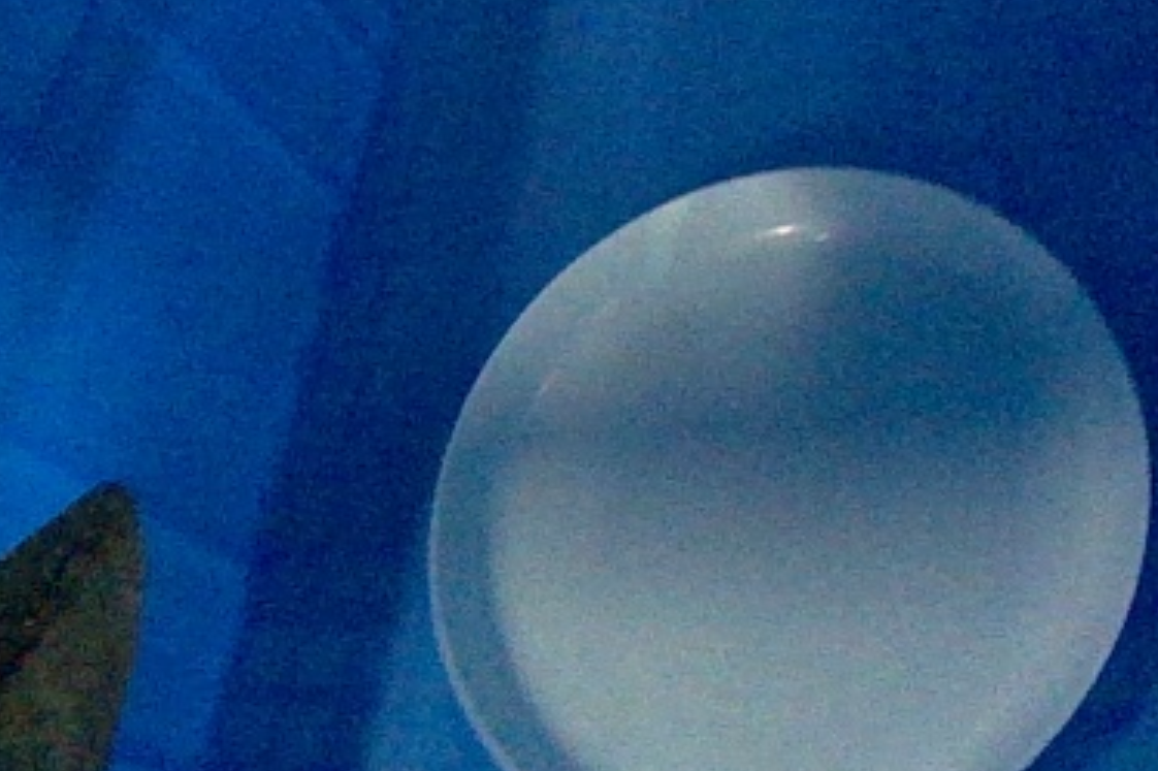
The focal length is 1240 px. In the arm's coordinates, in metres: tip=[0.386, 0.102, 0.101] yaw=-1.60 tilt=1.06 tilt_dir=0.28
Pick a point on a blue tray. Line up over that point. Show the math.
Blue tray: pixel (871, 10)
Spot straight below the gripper: (1063, 732)
Offset right in the picture ≈ -0.033 m
Offset up in the picture ≈ 0.229 m
Picture right, in the arm's axes = (cos(yaw), sin(yaw)) = (cos(-1.60), sin(-1.60)) = (-0.029, -1.000)
Picture up, in the arm's axes = (-sin(yaw), cos(yaw)) = (1.000, -0.029)
Move = offset right × picture right + offset up × picture up = -0.033 × (-0.029, -1.000) + 0.229 × (1.000, -0.029) = (0.230, 0.026) m
New position = tip + move = (0.386, 0.102) + (0.230, 0.026) = (0.616, 0.128) m
Length of the move = √(0.230² + 0.026²) = 0.231 m
Already lined up (within 0.02 m)? 0.231 ≥ 0.02, so no
